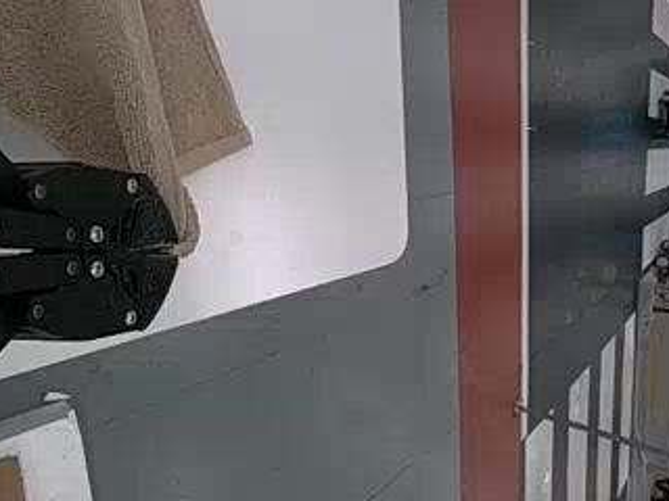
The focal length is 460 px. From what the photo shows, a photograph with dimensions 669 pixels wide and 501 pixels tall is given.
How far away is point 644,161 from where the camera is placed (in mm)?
5328

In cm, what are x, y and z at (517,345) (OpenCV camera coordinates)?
(118.3, 61.6, 294.8)

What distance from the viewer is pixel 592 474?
14.788ft

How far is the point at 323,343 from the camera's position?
1.644m

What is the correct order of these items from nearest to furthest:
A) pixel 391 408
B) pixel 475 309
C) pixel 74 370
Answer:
pixel 74 370
pixel 391 408
pixel 475 309

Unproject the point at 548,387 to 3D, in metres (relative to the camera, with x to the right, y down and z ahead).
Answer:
(1.620, 1.037, 3.444)

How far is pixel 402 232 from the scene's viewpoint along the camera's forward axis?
57.5 centimetres

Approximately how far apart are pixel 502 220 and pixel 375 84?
2348 mm

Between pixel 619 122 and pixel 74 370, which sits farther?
pixel 619 122

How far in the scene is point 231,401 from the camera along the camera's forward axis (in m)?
1.374

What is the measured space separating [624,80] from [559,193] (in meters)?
2.065

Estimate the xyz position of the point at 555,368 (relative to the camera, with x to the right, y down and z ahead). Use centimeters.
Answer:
(170.4, 91.4, 351.9)

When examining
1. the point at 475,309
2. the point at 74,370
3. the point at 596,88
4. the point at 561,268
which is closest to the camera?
the point at 74,370

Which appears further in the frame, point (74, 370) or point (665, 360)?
point (665, 360)

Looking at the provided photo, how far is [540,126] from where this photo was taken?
2.980 m

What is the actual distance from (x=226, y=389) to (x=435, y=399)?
49.52 inches

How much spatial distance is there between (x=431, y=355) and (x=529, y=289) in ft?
4.015

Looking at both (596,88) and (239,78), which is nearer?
(239,78)

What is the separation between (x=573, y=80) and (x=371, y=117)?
11.738 ft

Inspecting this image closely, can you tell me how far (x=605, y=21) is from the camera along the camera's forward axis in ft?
12.840

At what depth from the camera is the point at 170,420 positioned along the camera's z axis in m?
1.232

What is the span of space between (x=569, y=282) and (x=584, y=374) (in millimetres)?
1034

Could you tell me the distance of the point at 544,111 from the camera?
3023 millimetres
